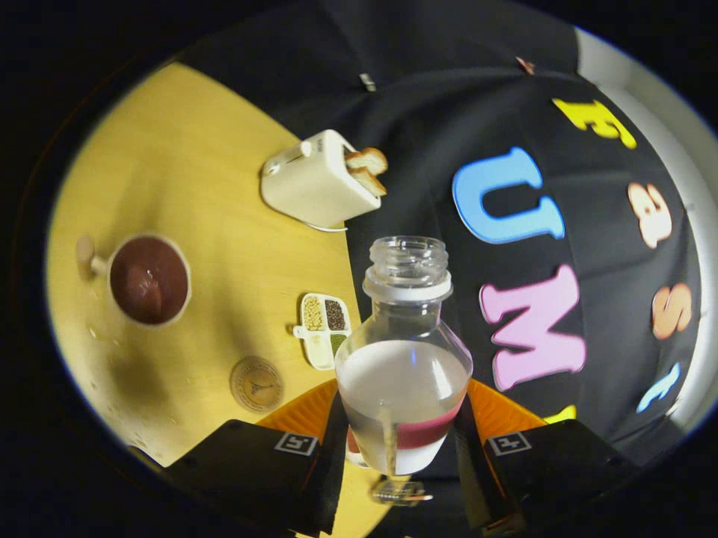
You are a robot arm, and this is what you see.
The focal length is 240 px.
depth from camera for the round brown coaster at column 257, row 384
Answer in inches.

11.1in

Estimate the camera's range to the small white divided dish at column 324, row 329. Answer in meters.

0.428m

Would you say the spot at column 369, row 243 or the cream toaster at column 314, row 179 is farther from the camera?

The spot at column 369, row 243

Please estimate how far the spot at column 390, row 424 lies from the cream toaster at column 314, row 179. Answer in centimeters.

39.6cm

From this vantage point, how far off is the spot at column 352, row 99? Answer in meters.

0.816m

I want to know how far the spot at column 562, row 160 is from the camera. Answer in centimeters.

50.6cm

